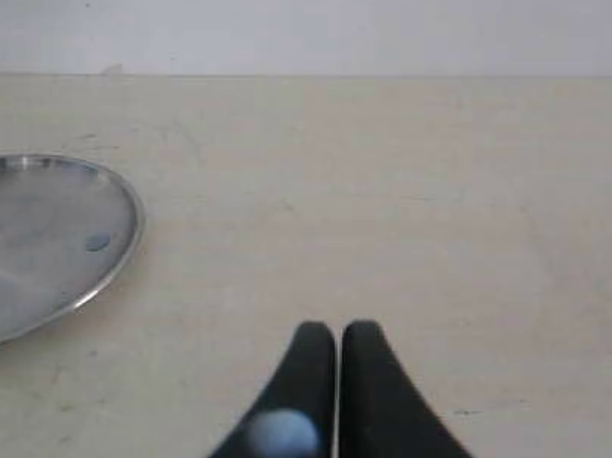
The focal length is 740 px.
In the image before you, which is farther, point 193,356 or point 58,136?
point 58,136

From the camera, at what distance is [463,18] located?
0.64 m

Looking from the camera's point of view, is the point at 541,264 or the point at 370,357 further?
the point at 541,264

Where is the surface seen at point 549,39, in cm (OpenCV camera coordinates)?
(21.6, -16.8, 64.1)

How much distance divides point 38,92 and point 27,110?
37mm

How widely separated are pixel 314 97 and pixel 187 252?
234 millimetres

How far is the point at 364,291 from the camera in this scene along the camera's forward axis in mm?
427

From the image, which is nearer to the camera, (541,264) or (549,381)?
(549,381)

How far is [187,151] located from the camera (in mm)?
572

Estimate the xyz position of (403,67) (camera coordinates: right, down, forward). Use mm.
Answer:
(89, -148, 666)

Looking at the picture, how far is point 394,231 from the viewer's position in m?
0.48

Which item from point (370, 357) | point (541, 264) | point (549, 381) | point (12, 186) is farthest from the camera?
point (12, 186)

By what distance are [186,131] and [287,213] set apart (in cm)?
14.7

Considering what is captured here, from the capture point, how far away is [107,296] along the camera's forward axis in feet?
1.43

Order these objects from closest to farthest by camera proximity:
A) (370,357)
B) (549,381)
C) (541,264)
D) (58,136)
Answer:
1. (370,357)
2. (549,381)
3. (541,264)
4. (58,136)

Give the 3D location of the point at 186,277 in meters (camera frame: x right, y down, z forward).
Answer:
(-0.070, 0.028, 0.446)

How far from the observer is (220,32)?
0.66 m

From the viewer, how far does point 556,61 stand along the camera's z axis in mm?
654

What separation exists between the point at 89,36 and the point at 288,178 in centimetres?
26.2

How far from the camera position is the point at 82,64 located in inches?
26.95

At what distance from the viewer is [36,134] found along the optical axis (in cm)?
59.9

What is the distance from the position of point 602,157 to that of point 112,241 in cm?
35.3

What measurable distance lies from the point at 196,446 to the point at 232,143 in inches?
11.18
